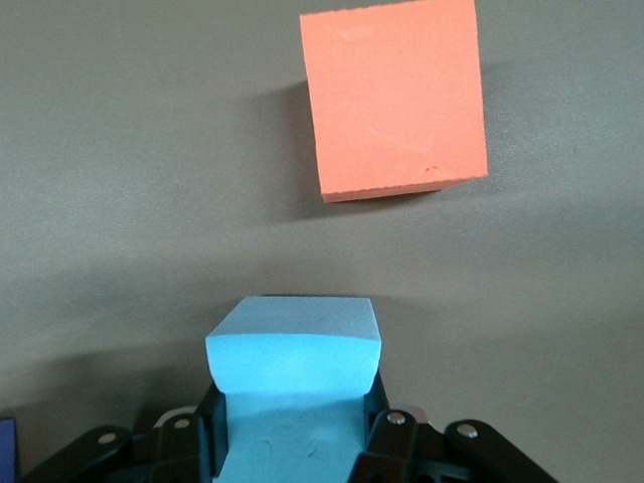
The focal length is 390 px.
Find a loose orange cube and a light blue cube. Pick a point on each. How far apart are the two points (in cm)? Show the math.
Loose orange cube: pixel (394, 99), depth ≈ 13.3 cm
Light blue cube: pixel (293, 347), depth ≈ 13.2 cm
Difference across the image ≈ 9.2 cm
Depth difference = 13.3 - 13.2 = 0.1 cm
Straight-line distance = √(difference across the image² + depth difference²) = √(9.2² + 0.1²) = 9.2 cm
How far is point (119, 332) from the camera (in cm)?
20.1
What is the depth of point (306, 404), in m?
0.134
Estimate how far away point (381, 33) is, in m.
0.132
